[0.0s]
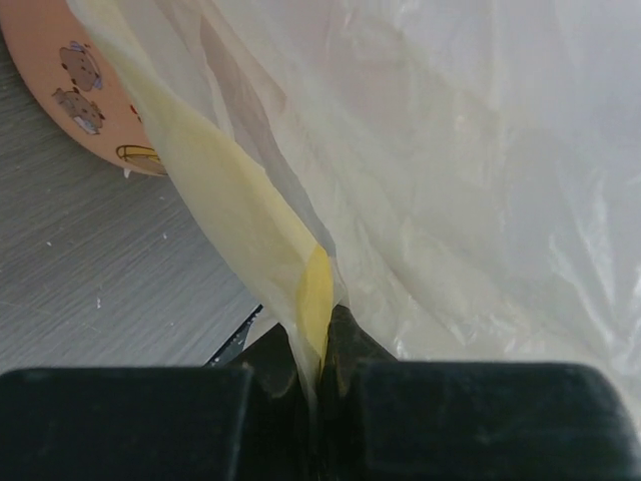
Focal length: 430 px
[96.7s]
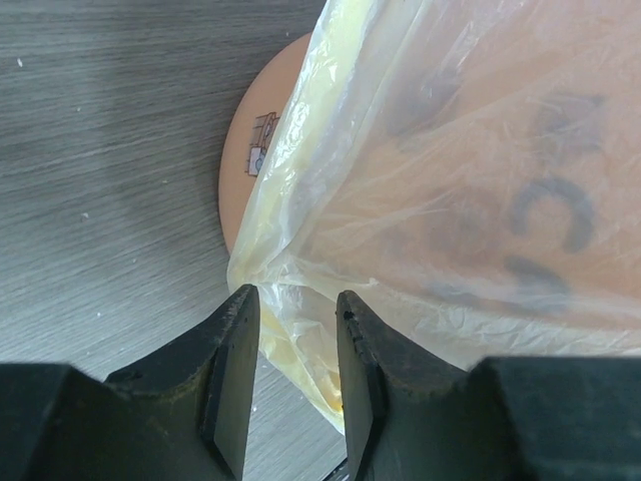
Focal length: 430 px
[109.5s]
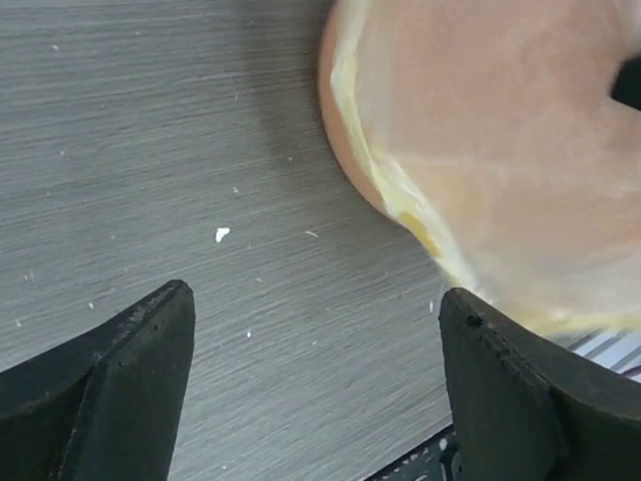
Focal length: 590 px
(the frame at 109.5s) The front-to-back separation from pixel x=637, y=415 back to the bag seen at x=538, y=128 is 15.8 cm.
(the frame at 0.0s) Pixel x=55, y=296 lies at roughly 30.4 cm from the camera.
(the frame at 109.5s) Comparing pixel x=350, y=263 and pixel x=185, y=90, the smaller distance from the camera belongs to pixel x=185, y=90.
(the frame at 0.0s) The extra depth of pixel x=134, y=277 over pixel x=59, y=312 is 4.8 cm.
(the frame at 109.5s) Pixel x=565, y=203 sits 22.8 cm from the camera.
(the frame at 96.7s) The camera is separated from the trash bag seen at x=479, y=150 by 18.8 cm.
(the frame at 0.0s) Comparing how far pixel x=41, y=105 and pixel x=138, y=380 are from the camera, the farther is pixel x=41, y=105.
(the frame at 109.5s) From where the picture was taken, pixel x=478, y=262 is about 26.1 cm away.
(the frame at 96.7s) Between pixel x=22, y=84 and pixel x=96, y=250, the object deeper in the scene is pixel x=96, y=250.
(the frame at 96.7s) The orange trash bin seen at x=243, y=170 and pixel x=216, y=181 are 4.2 cm apart.
